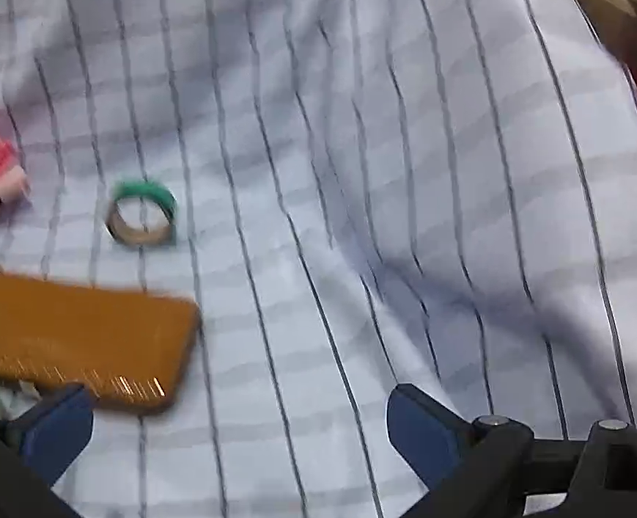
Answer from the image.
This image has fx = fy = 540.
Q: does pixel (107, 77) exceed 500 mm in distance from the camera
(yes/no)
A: no
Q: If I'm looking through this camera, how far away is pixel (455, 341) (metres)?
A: 0.283 m
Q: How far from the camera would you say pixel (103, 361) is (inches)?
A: 10.3 in
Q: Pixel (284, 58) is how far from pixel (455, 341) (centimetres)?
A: 24.7 cm
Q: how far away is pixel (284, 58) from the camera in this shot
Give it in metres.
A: 0.397 m
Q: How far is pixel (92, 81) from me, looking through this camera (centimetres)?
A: 38.5 cm
